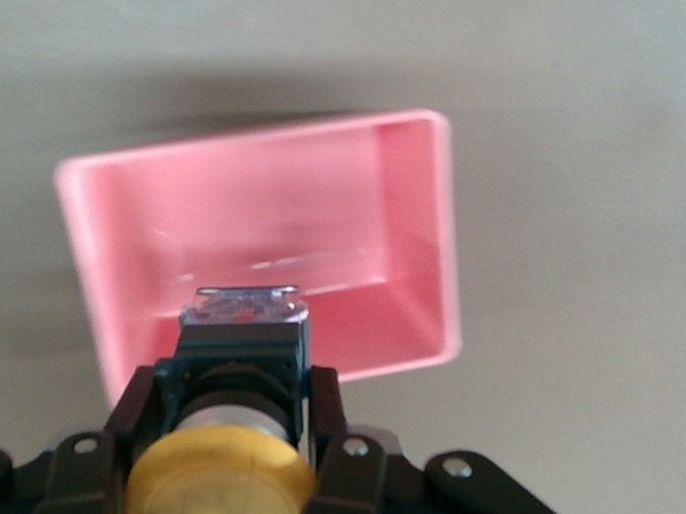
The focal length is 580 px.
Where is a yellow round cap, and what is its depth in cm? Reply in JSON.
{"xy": [211, 487], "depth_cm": 10.8}
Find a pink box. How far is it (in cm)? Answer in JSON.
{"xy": [335, 208], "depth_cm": 30.1}
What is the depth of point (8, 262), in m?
0.289
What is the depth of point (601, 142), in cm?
31.1
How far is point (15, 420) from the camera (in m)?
0.309
